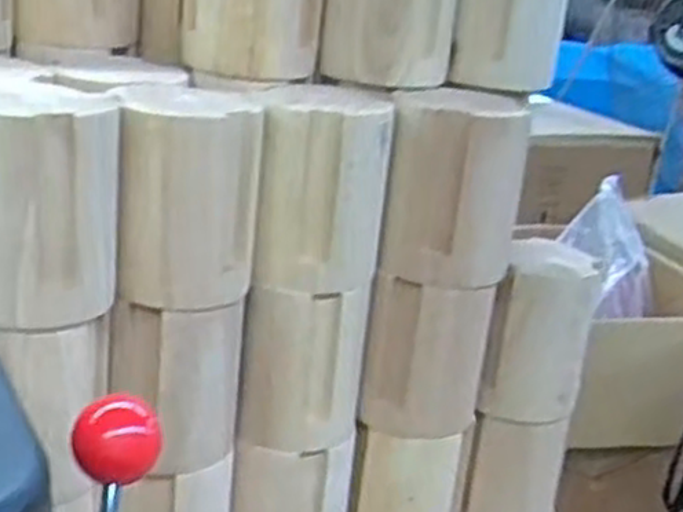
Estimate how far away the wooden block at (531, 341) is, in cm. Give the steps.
Edge pixels: (558, 242), (517, 422)
True span ≈ 11.6 cm
Span in the image = √((558 − 517)² + (422 − 242)²) = 185 px
Focal length ≈ 1020 px
Distance = focal length × true span ÷ span in the image = 1020 × 11.6 ÷ 185 = 64.0 cm
